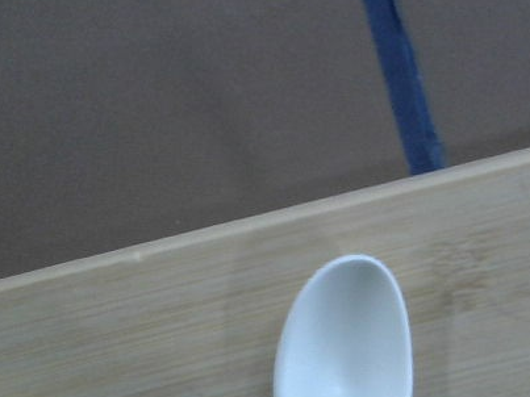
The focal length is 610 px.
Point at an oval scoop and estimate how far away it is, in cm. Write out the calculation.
Location: (343, 358)
Opposite edges: (274, 388), (412, 388)
Size in the image = 412 − 274 = 138 px
True size ≈ 3.3 cm
Depth = focal length × true size / size in the image = 610 × 3.3 / 138 = 14.6 cm
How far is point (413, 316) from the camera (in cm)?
15.2
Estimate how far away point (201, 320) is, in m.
0.15
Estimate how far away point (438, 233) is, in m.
0.15
